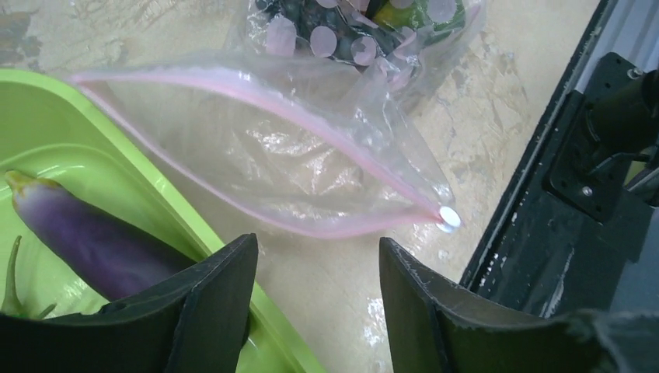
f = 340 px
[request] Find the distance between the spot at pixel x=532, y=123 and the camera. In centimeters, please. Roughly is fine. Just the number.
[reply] 35
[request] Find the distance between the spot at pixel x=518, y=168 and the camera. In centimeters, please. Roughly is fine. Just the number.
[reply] 33
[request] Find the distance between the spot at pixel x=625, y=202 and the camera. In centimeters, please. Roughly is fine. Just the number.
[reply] 33
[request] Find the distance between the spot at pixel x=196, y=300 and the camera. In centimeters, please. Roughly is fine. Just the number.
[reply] 9
